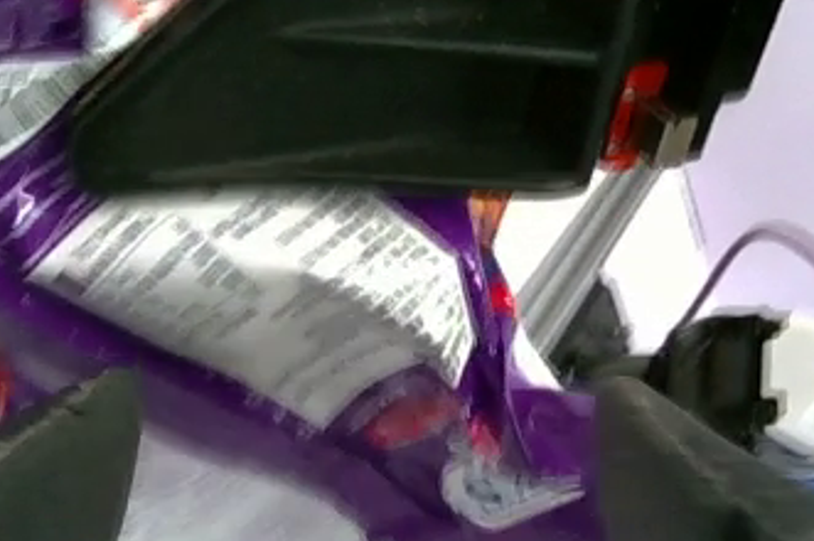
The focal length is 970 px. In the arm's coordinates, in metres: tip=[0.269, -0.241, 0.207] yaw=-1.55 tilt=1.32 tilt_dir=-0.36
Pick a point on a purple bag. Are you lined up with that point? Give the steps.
Purple bag: at (360, 488)
Spot straight below the gripper: (289, 401)
Error right in the picture ≈ 0.022 m
Error up in the picture ≈ -0.013 m
Picture right, in the arm's axes = (cos(yaw), sin(yaw)) = (cos(-1.55), sin(-1.55)) = (0.021, -1.000)
Picture up, in the arm's axes = (-sin(yaw), cos(yaw)) = (1.000, 0.021)
Move = error right * picture right + error up * picture up = 0.022 * (0.021, -1.000) + (-0.013) * (1.000, 0.021) = (-0.013, -0.022) m
New position = tip + move = (0.269, -0.241) + (-0.013, -0.022) = (0.256, -0.263) m
Length of the move = sqrt((-0.013)^2 + (-0.022)^2) = 0.026 m
Lined up (within 0.02 m)? 0.026 >= 0.02, so no
